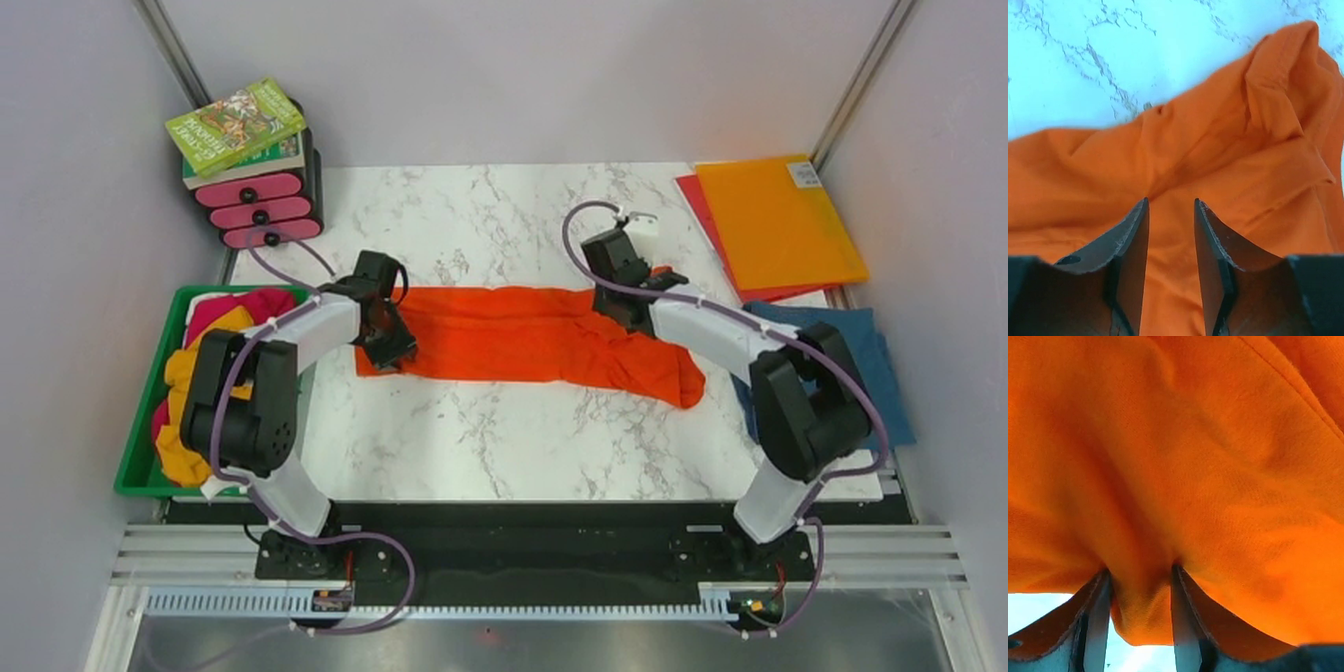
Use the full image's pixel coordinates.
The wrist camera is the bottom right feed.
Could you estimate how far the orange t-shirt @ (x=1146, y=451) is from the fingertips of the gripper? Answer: Approx. 55 millimeters
